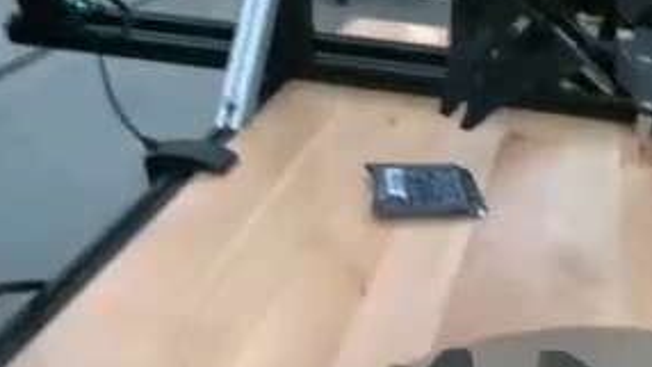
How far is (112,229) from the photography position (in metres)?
0.476

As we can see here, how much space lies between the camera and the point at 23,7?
74.5 cm

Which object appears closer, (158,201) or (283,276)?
(283,276)

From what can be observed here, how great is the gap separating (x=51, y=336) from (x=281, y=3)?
35.4 centimetres

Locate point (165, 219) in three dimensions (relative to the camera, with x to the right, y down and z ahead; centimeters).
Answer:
(-9.8, 2.4, 48.6)

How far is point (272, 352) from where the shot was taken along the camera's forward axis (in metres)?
0.375

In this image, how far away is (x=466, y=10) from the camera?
16.74 inches

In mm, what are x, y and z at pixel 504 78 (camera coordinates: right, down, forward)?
(105, -61, 427)

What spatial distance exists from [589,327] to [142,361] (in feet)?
0.752

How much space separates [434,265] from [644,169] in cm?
20.4

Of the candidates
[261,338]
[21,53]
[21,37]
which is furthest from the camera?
[21,53]

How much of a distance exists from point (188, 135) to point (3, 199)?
1.679 m

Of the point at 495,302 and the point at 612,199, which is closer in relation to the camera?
the point at 495,302

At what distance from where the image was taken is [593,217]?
47.2 centimetres

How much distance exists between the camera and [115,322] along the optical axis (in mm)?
401

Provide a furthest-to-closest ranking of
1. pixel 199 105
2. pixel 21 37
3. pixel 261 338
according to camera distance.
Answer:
pixel 21 37
pixel 199 105
pixel 261 338

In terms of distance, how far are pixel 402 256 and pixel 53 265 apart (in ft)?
0.654

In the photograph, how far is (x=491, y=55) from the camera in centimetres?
42.3

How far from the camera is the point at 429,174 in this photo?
511 millimetres

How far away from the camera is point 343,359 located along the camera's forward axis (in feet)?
1.204

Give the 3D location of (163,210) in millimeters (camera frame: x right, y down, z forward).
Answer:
(-101, 19, 494)

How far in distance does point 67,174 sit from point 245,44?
1755 millimetres
